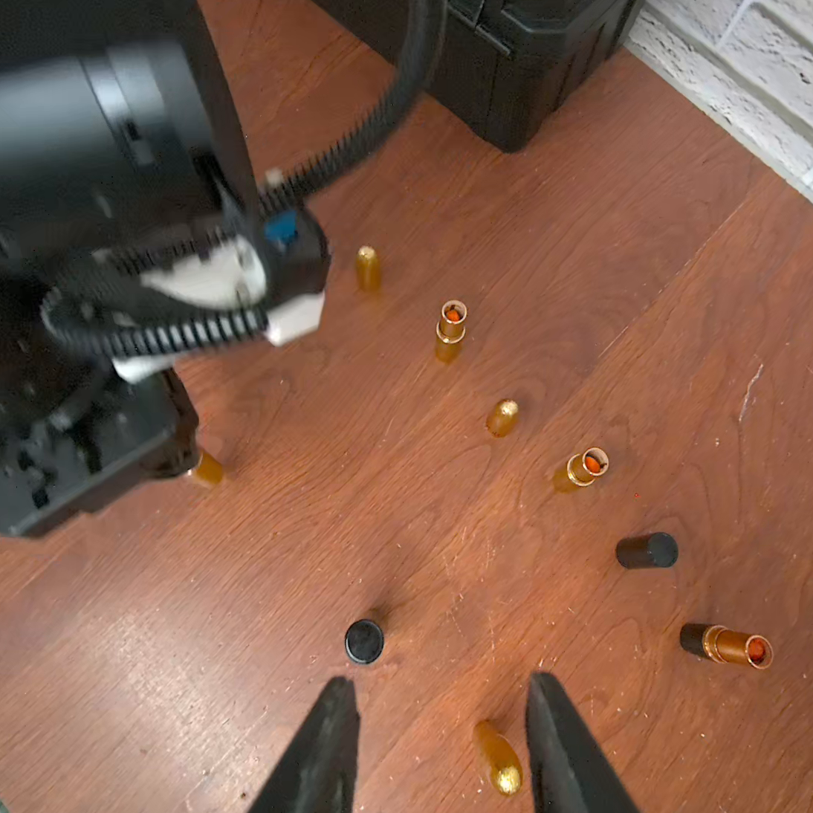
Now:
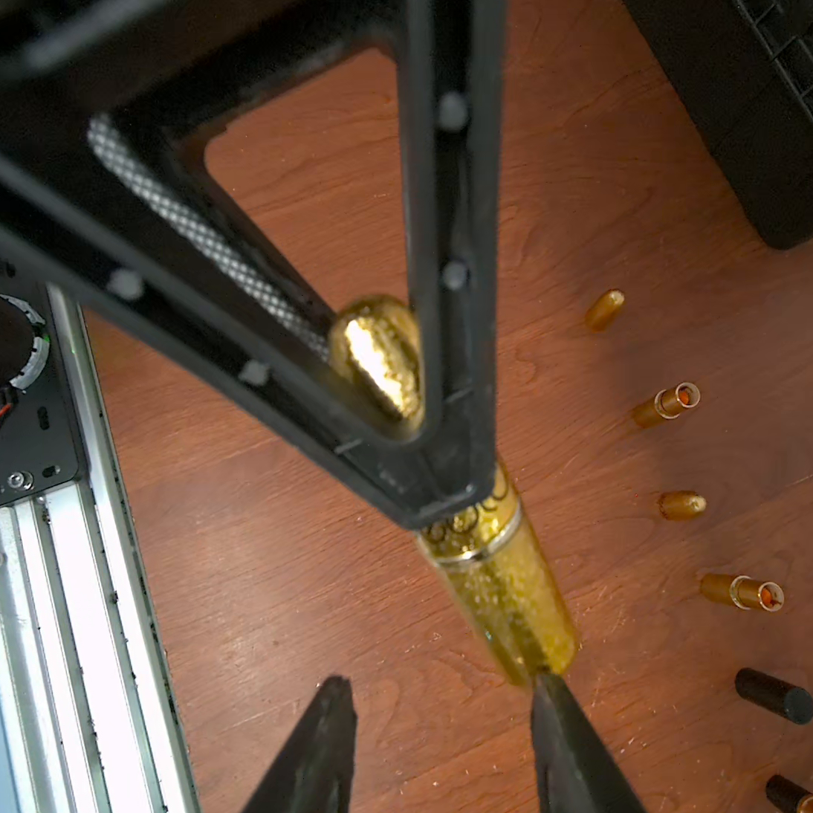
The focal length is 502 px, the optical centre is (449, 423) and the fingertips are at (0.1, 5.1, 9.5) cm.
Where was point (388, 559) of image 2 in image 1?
[237, 606]
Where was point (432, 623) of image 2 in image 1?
[305, 647]
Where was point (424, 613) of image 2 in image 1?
[293, 641]
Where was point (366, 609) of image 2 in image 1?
[231, 666]
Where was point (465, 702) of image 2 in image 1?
[365, 709]
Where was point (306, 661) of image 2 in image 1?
[184, 753]
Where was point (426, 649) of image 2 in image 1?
[307, 677]
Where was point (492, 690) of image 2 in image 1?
[389, 683]
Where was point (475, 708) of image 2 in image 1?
[377, 710]
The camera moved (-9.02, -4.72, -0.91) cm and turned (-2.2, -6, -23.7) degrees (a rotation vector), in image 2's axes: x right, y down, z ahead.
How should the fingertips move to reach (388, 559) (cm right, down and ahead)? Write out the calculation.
In image 1: (237, 606)
Lens distortion: small
Without the rotation = (237, 606) rotated by (2.2, 6, 23.7) degrees = (249, 493)
Parallax in x = 249 - 388 = -139 px
Pixels from centre = 249 - 449 = -200 px
Depth = (focal length * move right - pixels from centre * move ahead) / parallax = (502 * (-9.02) - (-200) * (-0.91)) / (-139) = (-4528.04 - 182) / (-139) = -4710.04 / (-139) = 33.9 cm
Right of the camera ≈ -4.1 cm
Down from the camera ≈ 8.5 cm
From the fingertips = (right, down, depth) - fingertips = (-4.1, 8.5, 33.9) - (0.1, 5.1, 9.5) = (-4.2, 3.4, 24.4) cm
Would closing now pinch that exact spot? no
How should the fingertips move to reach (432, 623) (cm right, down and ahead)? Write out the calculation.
In image 1: (305, 647)
Lens distortion: small
Without the rotation = (305, 647) rotated by (2.2, 6, 23.7) degrees = (291, 556)
Parallax in x = 291 - 432 = -141 px
Pixels from centre = 291 - 449 = -158 px
Depth = (focal length * move right - pixels from centre * move ahead) / parallax = (502 * (-9.02) - (-158) * (-0.91)) / (-141) = (-4528.04 - 143.78) / (-141) = -4671.82 / (-141) = 33.1 cm
Right of the camera ≈ -1.1 cm
Down from the camera ≈ 12.3 cm
From the fingertips = (right, down, depth) - fingertips = (-1.1, 12.3, 33.1) - (0.1, 5.1, 9.5) = (-1.2, 7.2, 23.6) cm
Would closing now pinch that exact spot? no
